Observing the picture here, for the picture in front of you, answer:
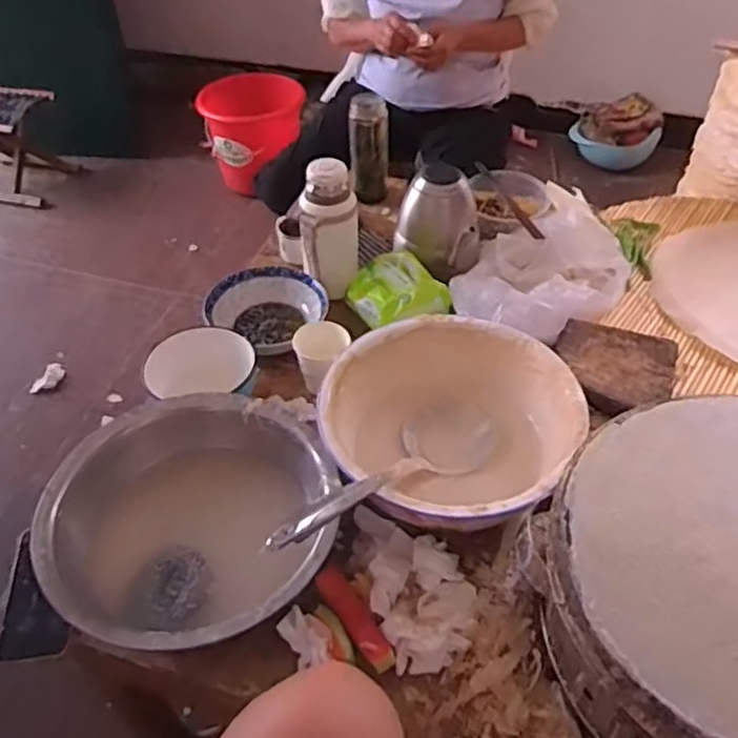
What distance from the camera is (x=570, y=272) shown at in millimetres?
1000

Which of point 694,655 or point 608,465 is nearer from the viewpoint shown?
point 694,655

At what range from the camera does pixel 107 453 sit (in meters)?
0.73

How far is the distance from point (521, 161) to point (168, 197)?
1.01 meters

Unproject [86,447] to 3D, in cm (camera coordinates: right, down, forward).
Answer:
(-29.2, 8.1, 72.5)

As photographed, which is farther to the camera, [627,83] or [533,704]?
[627,83]

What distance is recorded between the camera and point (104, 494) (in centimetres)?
73.4

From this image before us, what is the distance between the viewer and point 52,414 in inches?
56.22

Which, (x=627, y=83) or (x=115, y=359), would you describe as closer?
(x=115, y=359)

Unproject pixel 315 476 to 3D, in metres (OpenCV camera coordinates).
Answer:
(-0.054, 0.110, 0.713)

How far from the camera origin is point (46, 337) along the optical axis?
1554 millimetres

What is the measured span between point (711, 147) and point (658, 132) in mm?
763

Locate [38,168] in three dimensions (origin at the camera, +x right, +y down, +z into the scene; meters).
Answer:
(-1.025, -0.621, 2.173)

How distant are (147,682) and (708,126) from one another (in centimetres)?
120.1

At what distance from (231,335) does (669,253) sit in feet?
2.14

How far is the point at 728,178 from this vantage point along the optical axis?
3.789ft

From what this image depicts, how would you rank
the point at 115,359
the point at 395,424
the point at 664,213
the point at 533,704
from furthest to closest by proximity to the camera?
the point at 115,359, the point at 664,213, the point at 395,424, the point at 533,704

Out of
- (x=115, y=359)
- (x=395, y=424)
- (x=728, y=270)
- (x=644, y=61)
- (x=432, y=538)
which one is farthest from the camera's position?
(x=644, y=61)

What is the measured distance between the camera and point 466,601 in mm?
681

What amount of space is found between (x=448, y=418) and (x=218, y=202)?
1286 millimetres

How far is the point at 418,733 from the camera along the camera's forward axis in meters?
0.61

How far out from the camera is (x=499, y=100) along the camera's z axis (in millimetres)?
1527

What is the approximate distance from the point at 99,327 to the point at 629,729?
4.522ft
